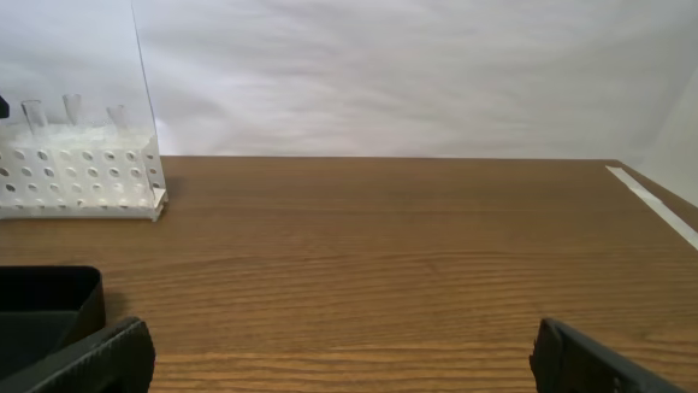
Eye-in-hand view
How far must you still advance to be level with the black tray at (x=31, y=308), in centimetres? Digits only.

14

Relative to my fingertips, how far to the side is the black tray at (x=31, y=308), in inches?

left 11

